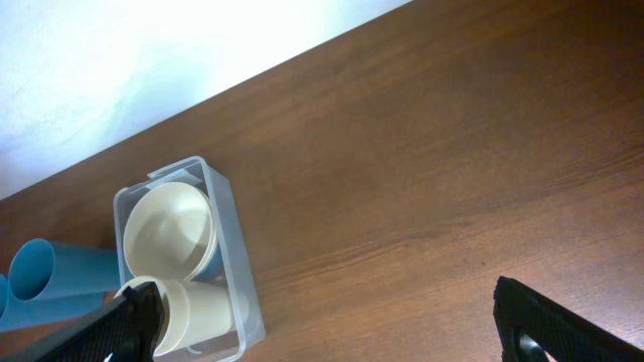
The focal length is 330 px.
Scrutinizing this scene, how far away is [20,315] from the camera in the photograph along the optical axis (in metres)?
0.49

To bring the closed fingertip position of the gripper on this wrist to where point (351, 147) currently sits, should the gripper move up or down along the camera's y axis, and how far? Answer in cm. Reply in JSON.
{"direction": "up", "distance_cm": 9.1}

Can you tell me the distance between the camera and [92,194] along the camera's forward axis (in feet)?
2.34

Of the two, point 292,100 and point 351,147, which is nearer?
point 351,147

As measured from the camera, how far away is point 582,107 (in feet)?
1.59

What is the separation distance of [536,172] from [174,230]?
603 mm

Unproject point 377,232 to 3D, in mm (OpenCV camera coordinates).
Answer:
(93, 84, 519)

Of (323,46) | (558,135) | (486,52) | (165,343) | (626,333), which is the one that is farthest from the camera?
(323,46)

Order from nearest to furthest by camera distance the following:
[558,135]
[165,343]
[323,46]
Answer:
[165,343], [558,135], [323,46]

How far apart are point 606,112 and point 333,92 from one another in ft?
1.39

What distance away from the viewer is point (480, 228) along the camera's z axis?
47.9cm

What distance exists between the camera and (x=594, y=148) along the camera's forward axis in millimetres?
466

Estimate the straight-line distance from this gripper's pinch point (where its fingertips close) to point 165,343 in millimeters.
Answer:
337

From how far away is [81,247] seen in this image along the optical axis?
0.54m

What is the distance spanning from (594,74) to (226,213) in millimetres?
614

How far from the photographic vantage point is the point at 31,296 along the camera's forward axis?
1.610 ft

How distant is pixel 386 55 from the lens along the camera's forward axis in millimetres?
601

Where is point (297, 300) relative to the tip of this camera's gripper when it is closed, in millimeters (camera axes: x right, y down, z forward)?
(-35, 159, 431)

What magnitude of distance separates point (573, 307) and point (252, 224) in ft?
1.60

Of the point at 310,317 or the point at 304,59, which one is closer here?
the point at 310,317

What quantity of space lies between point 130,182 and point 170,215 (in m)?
0.18

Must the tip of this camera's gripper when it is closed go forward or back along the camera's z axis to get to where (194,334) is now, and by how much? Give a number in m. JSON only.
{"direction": "forward", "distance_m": 0.295}

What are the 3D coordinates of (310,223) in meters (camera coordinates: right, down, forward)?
(-0.015, 0.075, 0.554)

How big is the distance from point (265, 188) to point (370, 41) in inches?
13.45

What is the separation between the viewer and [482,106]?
527 millimetres

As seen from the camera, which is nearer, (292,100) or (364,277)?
(364,277)

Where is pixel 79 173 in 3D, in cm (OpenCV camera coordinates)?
(-54.7, -1.4, 74.0)
